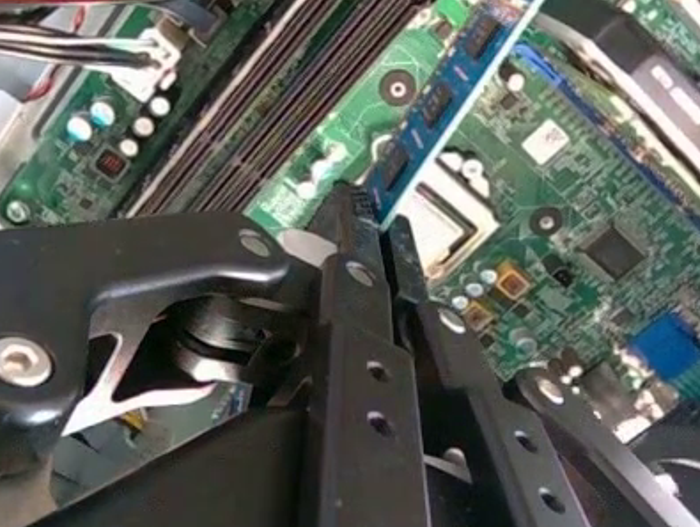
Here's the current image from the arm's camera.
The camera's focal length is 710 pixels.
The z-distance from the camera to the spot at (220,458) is 76mm.
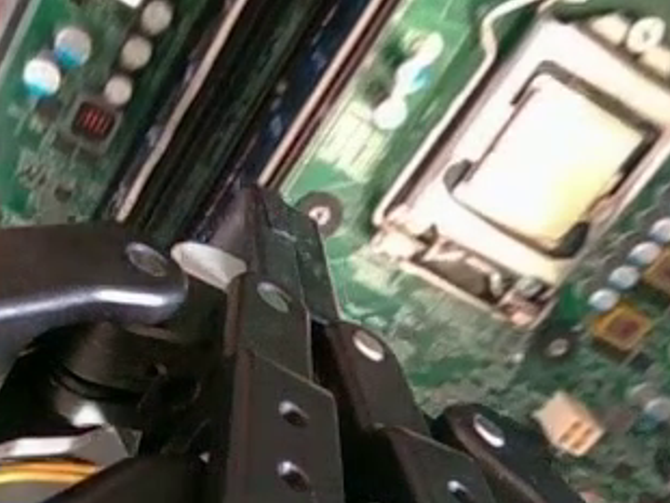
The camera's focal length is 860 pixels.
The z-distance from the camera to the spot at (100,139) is 190mm.
